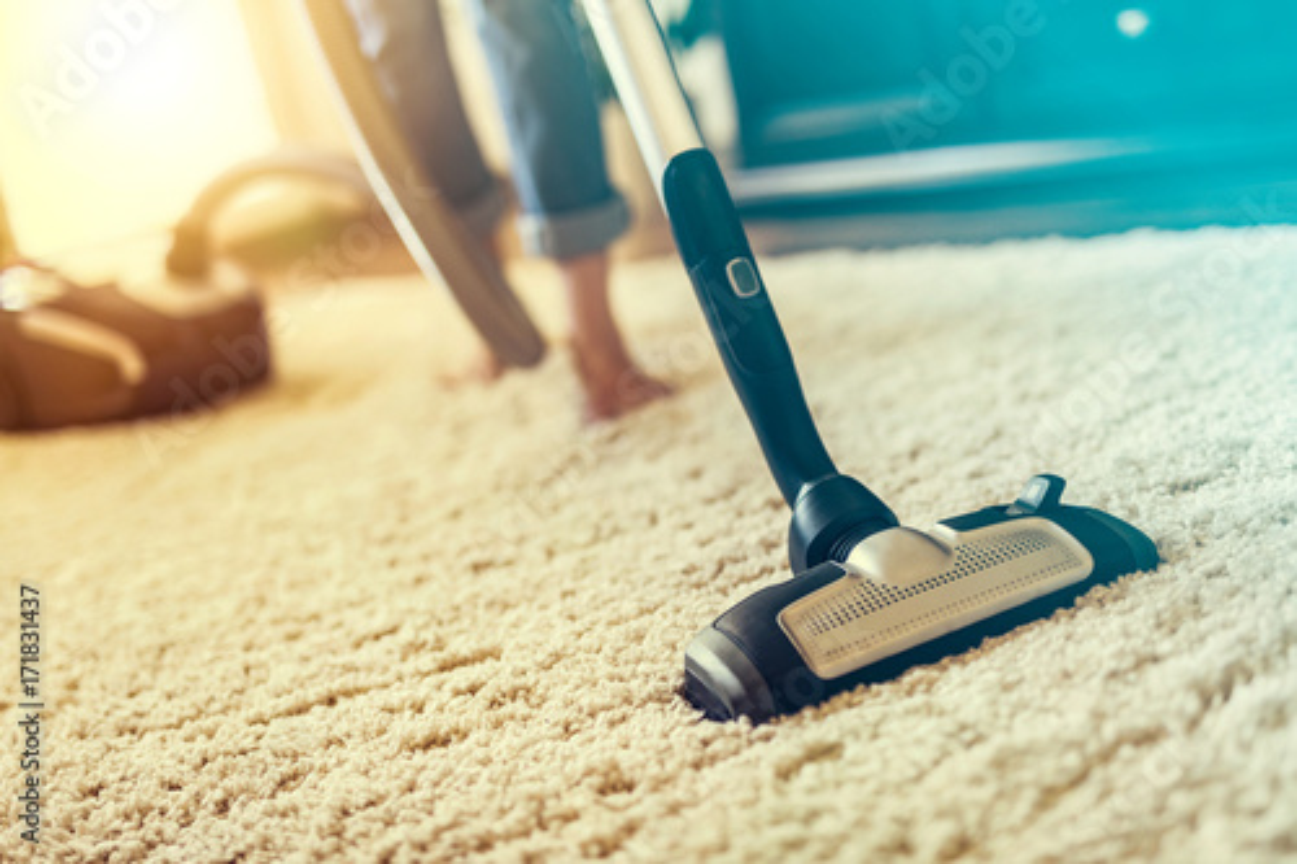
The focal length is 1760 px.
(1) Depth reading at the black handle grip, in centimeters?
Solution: 98.7 centimetres.
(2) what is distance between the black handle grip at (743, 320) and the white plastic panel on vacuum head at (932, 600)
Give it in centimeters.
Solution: 19.1 centimetres.
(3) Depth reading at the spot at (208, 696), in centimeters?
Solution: 106.9 centimetres.
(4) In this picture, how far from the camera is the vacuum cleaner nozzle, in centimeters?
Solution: 91.8 centimetres.
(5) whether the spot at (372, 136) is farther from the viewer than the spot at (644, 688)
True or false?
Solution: True.
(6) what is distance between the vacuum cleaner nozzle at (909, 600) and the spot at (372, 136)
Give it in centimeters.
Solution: 58.1 centimetres.
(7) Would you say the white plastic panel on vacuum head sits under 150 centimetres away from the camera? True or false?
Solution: True.
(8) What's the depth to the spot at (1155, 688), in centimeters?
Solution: 85.6 centimetres.
